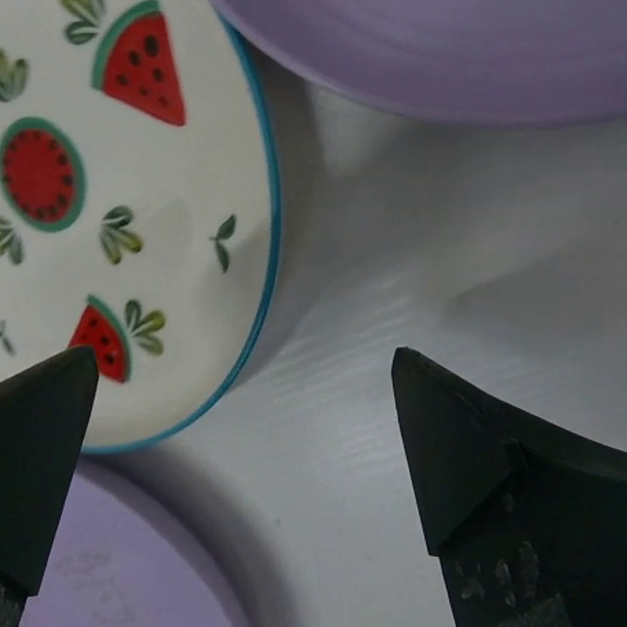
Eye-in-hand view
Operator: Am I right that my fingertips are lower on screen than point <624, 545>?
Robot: No.
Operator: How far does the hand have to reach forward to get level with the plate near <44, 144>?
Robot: Something like 8.9 centimetres.
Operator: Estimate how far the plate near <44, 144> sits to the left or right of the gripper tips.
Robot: Best guess: 7.6 centimetres to the left.
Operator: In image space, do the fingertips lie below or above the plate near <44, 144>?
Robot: The fingertips appear below the plate near <44, 144> in the picture.
